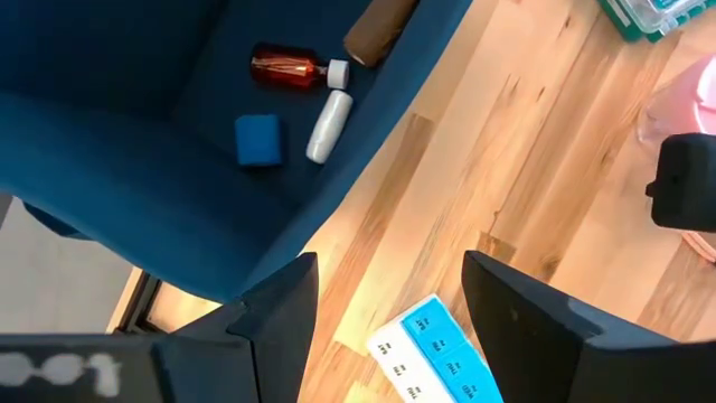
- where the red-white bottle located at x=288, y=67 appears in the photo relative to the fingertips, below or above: Above.
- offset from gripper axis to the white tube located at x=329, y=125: Left: 4.5 centimetres, up: 0.2 centimetres.
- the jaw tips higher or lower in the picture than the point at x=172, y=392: Higher.
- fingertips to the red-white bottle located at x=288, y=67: 34.3 centimetres.
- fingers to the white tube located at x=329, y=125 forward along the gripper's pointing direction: 30.1 centimetres.
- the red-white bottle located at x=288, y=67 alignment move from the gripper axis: Left: 9.1 centimetres, up: 6.1 centimetres.
